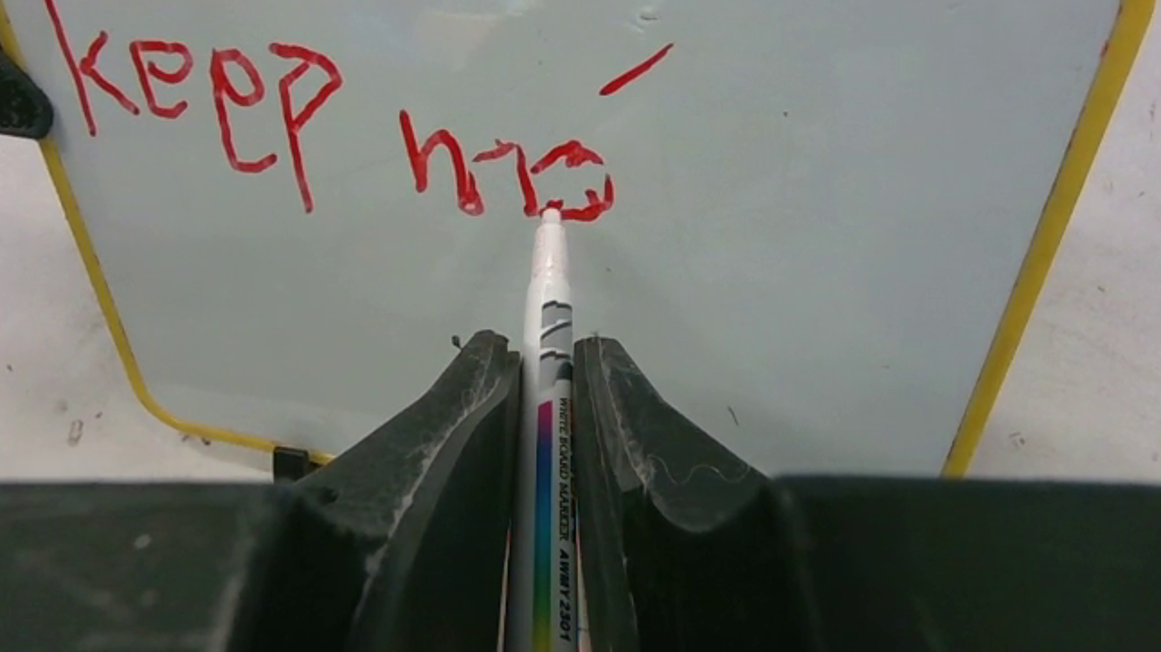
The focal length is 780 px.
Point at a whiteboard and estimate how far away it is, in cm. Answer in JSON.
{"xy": [791, 74], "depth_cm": 18.5}
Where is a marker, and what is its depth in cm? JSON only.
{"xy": [540, 559], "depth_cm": 11.1}
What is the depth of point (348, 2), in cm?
20.3
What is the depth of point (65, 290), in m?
0.39
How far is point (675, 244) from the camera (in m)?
0.22
